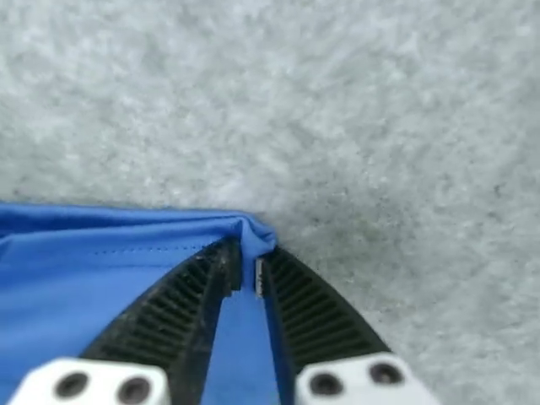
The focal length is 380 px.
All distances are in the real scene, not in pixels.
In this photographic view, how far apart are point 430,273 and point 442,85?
0.192 ft

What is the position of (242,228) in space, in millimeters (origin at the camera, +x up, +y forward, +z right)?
(-9, 112, -7)

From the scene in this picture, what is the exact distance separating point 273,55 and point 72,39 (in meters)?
0.048

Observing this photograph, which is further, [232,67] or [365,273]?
[365,273]

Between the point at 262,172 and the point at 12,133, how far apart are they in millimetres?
68

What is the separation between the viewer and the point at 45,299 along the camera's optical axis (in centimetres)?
12.6

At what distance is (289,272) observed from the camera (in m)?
0.106

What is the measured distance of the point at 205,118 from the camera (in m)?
0.099

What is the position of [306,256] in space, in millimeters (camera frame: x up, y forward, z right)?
(-18, 119, 13)

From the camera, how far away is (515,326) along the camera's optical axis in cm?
12.9

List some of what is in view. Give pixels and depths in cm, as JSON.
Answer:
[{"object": "blue shirt", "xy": [85, 270], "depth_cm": 12.0}]

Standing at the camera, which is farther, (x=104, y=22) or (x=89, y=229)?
(x=89, y=229)

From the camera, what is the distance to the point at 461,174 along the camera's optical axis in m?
0.104

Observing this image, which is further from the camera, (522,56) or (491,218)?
(491,218)

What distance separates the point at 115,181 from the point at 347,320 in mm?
73

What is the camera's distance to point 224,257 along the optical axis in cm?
11.1

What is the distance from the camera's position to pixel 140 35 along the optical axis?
0.295 feet

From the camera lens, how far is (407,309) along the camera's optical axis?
0.419 feet
